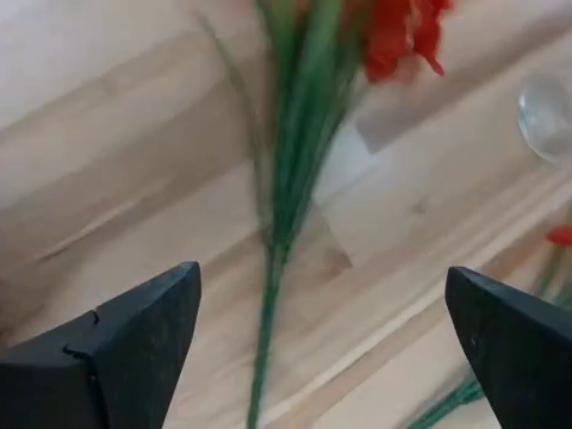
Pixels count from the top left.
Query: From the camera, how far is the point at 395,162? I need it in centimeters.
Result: Approximately 20.6 centimeters
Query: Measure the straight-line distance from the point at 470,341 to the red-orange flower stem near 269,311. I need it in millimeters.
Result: Approximately 108 millimeters
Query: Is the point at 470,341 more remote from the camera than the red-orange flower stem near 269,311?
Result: No
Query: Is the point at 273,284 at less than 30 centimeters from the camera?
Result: Yes
